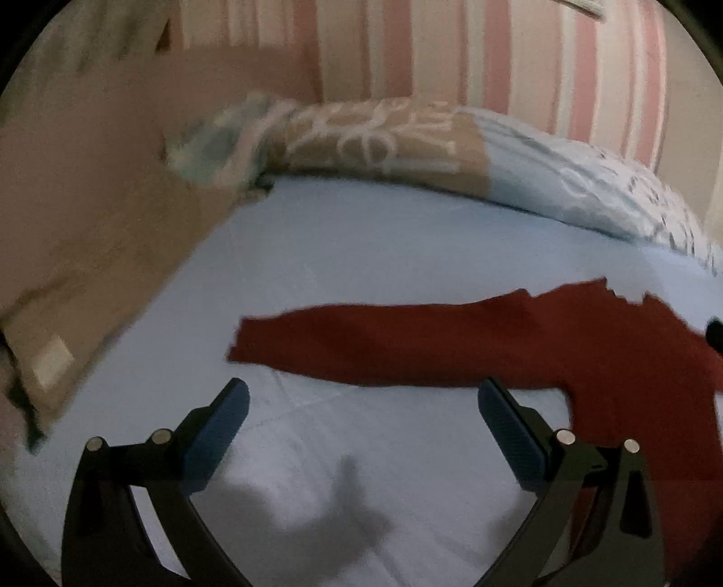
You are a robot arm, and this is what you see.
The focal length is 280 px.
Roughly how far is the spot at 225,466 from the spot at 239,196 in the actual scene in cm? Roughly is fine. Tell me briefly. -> Just about 62 cm.
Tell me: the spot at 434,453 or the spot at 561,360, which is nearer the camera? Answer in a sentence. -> The nearer one is the spot at 434,453.
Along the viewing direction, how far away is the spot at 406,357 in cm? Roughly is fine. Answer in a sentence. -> It's 29 cm away.
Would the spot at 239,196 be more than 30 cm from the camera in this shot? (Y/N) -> Y
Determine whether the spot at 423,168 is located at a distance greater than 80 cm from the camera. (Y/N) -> N
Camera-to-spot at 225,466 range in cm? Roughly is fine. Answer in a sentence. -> I'd estimate 21 cm.
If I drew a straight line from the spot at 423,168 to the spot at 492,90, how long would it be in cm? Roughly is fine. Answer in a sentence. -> I get 108 cm.
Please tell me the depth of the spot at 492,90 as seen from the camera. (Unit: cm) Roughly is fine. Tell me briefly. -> About 106 cm.
